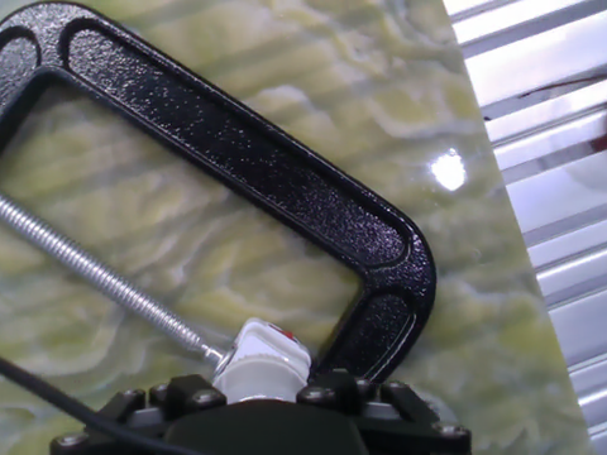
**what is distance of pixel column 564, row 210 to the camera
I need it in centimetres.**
35.3 centimeters.

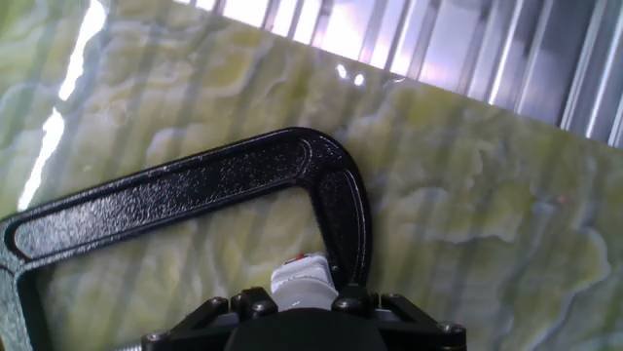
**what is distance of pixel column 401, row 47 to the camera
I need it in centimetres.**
34.1 centimeters.

